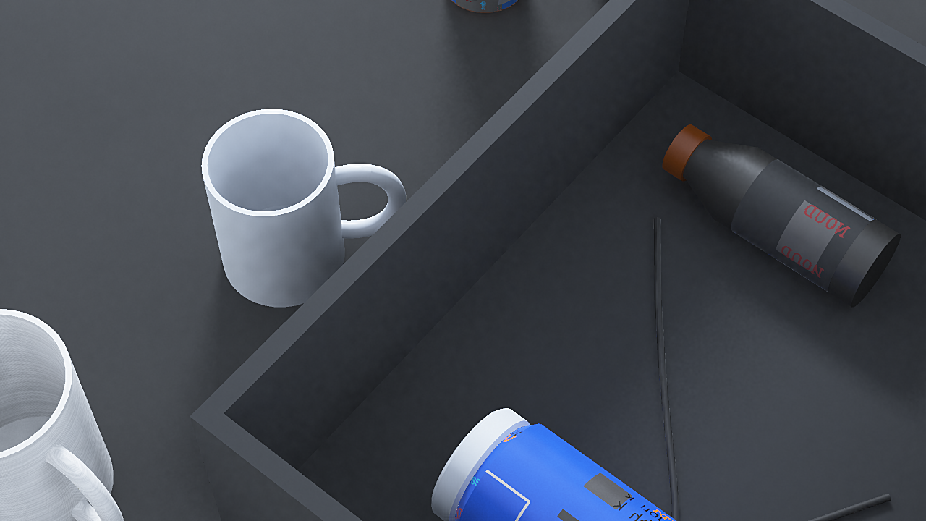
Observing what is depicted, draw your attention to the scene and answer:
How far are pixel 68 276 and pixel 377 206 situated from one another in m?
0.18

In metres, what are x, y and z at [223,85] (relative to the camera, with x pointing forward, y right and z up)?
(1.053, -0.146, 0.106)

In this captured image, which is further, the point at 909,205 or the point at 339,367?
the point at 909,205

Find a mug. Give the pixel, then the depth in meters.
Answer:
(280, 178), 0.978 meters

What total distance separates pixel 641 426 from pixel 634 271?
0.10 m

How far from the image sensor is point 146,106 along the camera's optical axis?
1.04 metres

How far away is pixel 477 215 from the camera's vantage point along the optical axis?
91.6 centimetres

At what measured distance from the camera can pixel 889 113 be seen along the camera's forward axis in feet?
3.11

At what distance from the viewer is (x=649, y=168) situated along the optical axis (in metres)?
1.01

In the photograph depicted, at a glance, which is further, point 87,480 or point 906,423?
point 906,423

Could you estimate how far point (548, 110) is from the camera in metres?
0.92

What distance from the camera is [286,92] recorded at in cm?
105.0

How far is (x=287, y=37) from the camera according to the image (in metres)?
1.07

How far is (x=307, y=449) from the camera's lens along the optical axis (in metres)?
0.91

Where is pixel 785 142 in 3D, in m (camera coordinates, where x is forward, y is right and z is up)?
(1.022, 0.190, 0.070)

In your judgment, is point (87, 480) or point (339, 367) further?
point (339, 367)

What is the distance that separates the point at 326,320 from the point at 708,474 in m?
0.22

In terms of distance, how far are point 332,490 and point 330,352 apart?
0.284 feet
